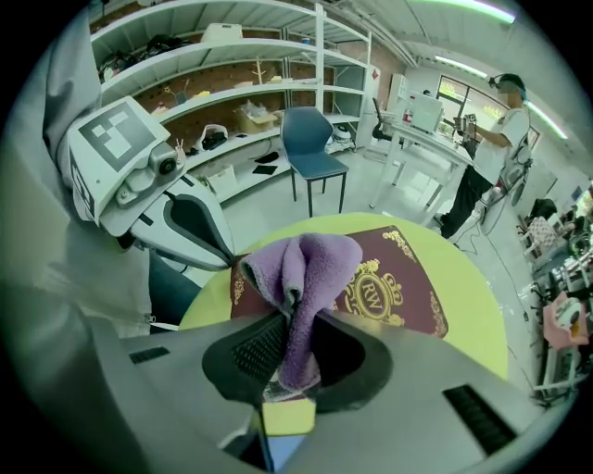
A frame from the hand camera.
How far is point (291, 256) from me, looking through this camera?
The camera is 4.4 in from point (291, 256).
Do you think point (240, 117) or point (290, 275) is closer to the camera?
Point (290, 275) is the nearer one.
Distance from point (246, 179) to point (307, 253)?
It's about 60.1 in.
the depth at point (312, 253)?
I'd say 4.4 in.
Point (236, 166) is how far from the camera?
Roughly 60.8 in.
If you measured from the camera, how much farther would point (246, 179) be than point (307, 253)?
49.3 in behind.
